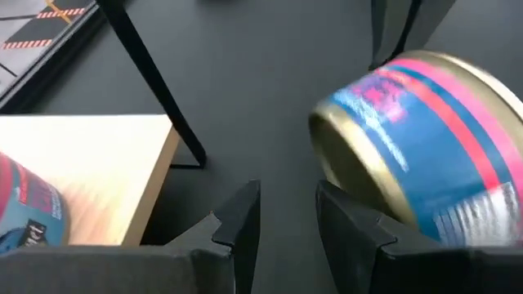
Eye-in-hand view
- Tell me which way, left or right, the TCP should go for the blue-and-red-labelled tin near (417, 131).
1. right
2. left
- 1.
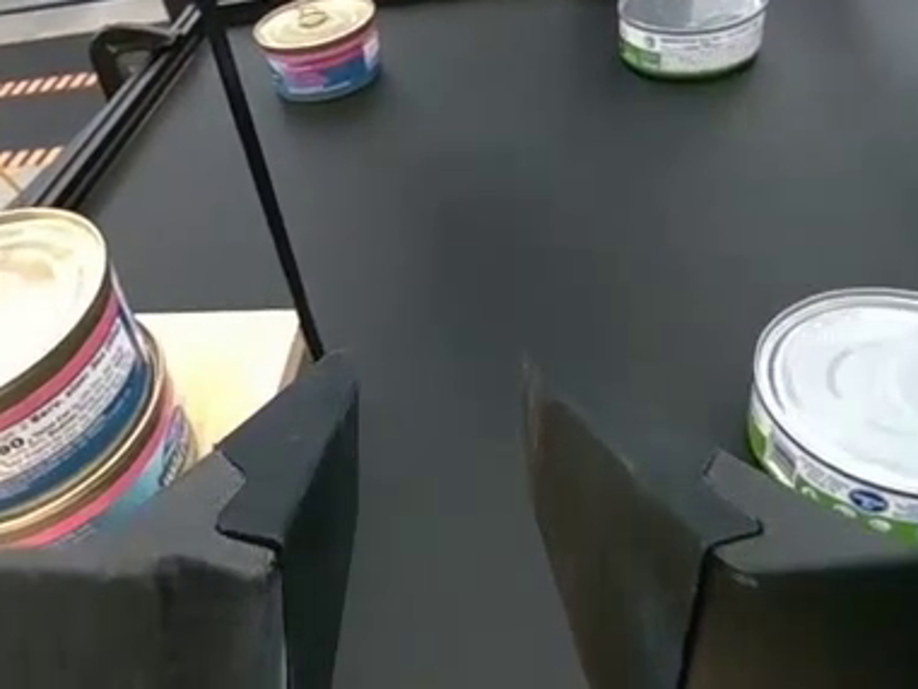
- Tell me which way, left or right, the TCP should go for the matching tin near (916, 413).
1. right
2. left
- 1.
